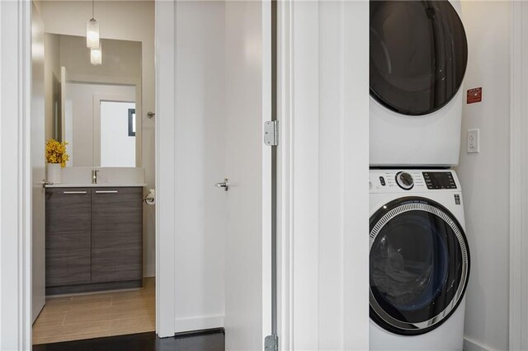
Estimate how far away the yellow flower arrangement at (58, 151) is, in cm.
338.3
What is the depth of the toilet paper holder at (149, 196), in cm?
338.9
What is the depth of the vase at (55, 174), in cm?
336.1
